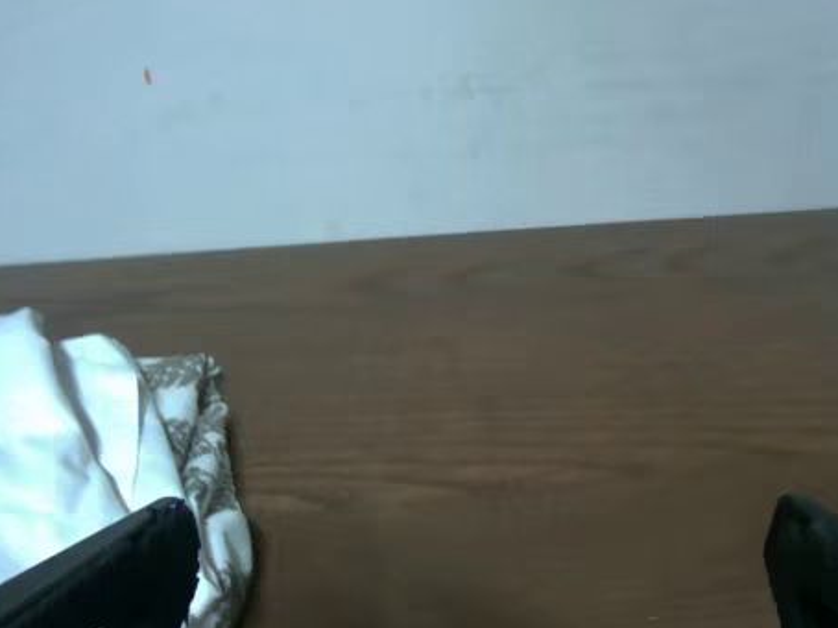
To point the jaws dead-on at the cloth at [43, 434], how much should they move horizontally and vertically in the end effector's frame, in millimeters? 183 to the left, 86 down
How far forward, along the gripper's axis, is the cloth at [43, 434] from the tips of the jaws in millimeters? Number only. 134
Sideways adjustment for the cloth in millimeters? 183 to the left
